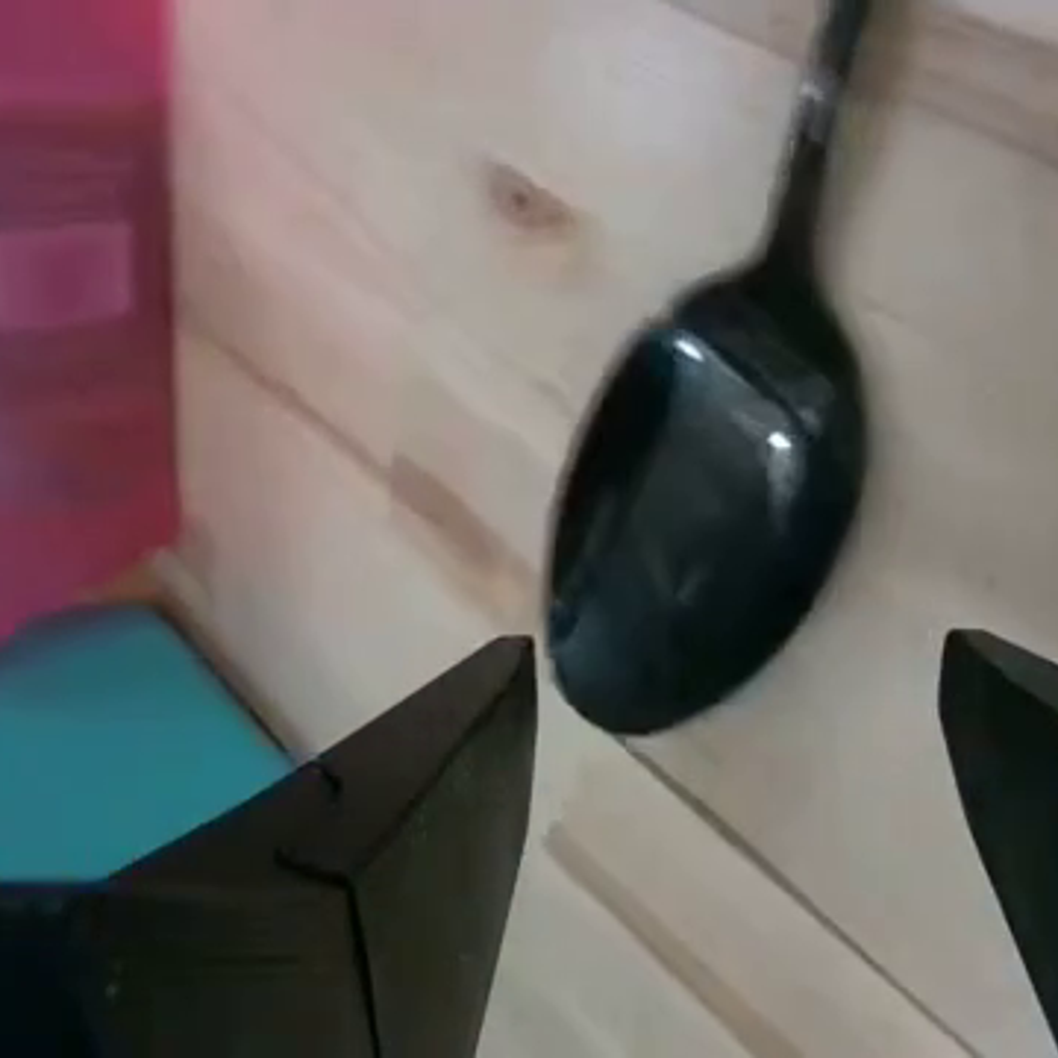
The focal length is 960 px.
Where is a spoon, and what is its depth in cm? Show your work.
Location: (703, 504)
Opposite edges: (653, 323), (866, 429)
Size in the image = sqrt((866 - 653)**2 + (429 - 323)**2) = 238 px
Real size ~ 3.3 cm
Distance = focal length * real size / size in the image = 960 * 3.3 / 238 = 13.3 cm
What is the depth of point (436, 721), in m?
0.083
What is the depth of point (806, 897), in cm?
17.1
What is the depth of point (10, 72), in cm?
17.9
